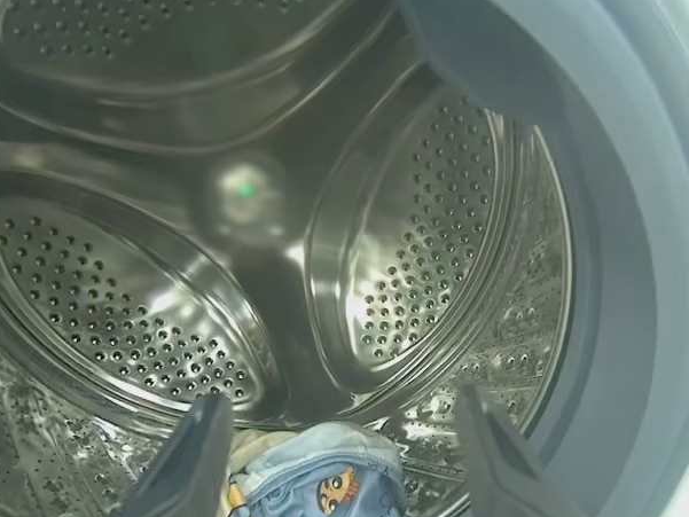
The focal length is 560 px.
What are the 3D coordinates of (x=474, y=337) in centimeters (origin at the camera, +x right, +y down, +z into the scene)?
(12.0, 7.6, 52.6)

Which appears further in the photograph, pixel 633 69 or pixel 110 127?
pixel 110 127

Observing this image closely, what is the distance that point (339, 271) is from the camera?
0.51 meters

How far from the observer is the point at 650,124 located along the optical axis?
146mm

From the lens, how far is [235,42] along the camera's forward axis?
16.75 inches

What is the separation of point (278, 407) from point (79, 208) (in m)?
0.24

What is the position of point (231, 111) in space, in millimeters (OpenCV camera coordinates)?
(-88, -112, 443)

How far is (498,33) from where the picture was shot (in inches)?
5.58

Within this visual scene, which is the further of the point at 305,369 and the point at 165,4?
the point at 305,369

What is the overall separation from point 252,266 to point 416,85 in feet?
0.67

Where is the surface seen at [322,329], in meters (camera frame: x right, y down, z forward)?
(-0.022, 0.067, 0.520)

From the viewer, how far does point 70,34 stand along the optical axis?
1.351 ft

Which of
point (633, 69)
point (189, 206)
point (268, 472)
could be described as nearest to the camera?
point (633, 69)

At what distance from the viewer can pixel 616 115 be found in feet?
0.47

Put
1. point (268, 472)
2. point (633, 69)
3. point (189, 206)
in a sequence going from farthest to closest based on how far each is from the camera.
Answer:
point (189, 206)
point (268, 472)
point (633, 69)

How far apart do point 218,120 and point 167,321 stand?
18.7cm

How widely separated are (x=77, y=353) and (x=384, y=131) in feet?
1.10

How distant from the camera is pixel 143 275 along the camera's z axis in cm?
49.5

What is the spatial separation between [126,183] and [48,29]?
119 millimetres

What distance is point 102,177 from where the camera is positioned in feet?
1.49

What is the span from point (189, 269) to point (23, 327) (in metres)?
0.15

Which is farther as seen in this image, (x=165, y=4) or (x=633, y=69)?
(x=165, y=4)

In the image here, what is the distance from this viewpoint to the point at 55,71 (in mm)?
414
